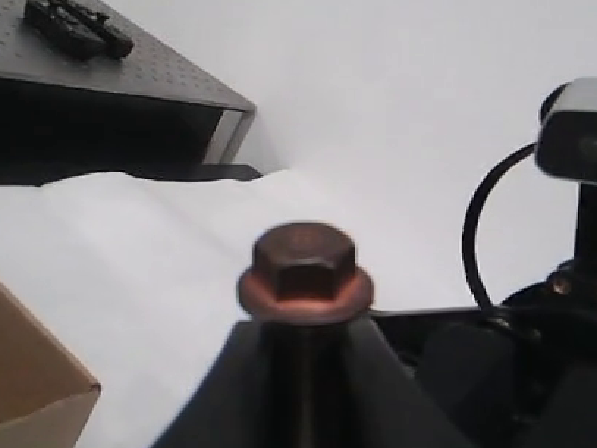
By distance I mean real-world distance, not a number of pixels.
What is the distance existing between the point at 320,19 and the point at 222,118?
158mm

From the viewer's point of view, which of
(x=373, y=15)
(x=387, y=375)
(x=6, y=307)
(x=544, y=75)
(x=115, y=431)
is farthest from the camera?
(x=373, y=15)

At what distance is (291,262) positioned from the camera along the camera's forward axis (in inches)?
3.80

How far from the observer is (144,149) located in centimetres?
72.8

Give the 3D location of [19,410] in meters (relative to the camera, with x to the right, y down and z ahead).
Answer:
(-0.120, 0.080, 0.320)

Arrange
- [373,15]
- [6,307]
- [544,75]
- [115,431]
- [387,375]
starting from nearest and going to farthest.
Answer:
[387,375] < [6,307] < [115,431] < [544,75] < [373,15]

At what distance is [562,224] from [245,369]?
25.68 inches

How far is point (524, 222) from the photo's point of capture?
28.15 inches

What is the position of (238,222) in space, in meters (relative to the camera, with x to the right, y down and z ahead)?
(-0.055, -0.001, 0.663)

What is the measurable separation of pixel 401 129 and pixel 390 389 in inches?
27.47

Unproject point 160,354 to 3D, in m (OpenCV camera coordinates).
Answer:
(-0.080, 0.076, 0.429)

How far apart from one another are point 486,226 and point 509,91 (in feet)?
0.447

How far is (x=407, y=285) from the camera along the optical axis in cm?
72.4

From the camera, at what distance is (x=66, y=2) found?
0.735 meters

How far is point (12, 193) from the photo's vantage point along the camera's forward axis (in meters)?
0.509

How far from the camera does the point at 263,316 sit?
0.322 ft

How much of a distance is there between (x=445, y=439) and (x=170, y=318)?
0.400 meters

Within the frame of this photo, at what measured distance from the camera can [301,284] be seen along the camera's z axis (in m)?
0.098

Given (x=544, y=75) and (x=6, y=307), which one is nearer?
(x=6, y=307)

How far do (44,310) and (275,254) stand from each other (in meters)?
0.346

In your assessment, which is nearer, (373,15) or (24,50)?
(24,50)

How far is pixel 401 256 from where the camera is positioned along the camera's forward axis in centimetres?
77.5
